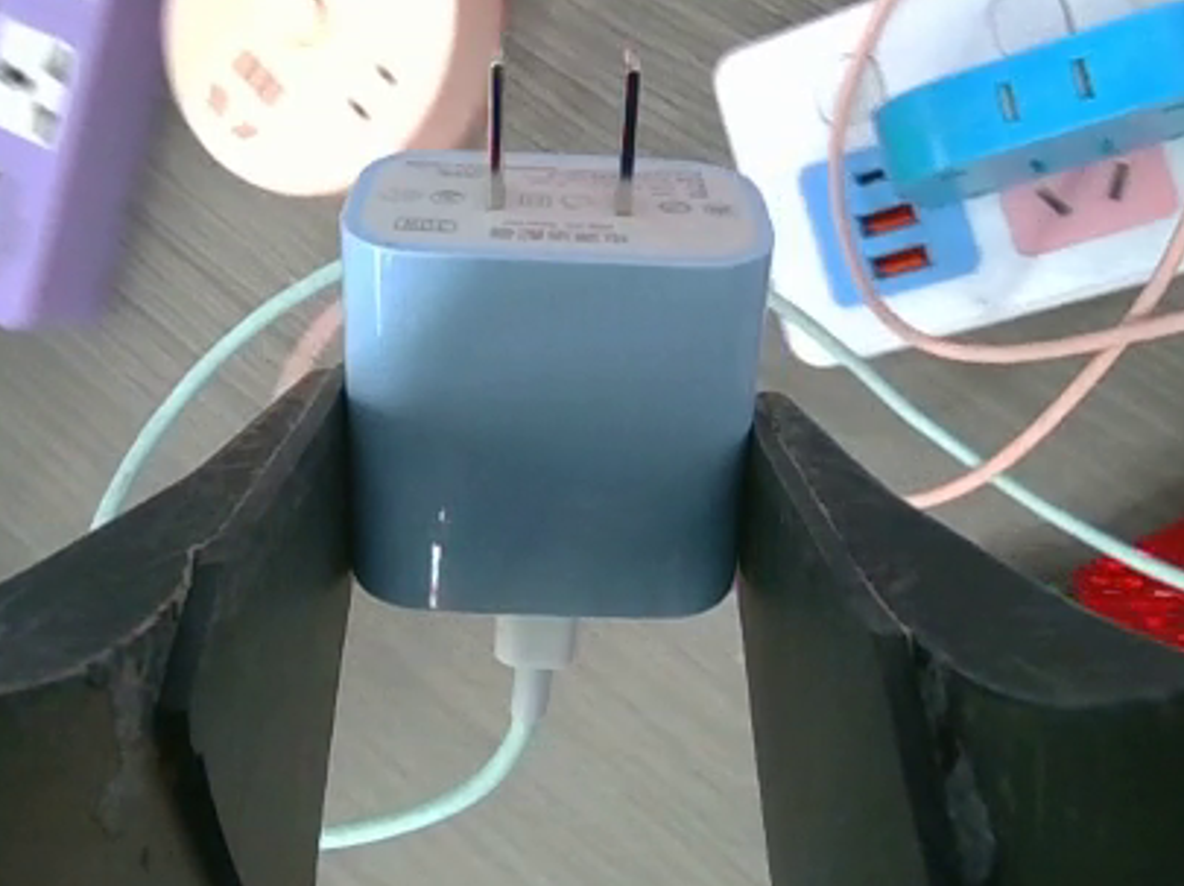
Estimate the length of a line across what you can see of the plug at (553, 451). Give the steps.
Real size ≈ 4.9 cm
Edge pixels: (550, 615), (559, 157)
Size in pixels = √((559 − 550)² + (615 − 157)²) = 458 px
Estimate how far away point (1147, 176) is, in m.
0.264
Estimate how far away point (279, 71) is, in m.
0.361
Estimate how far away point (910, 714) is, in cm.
7.0
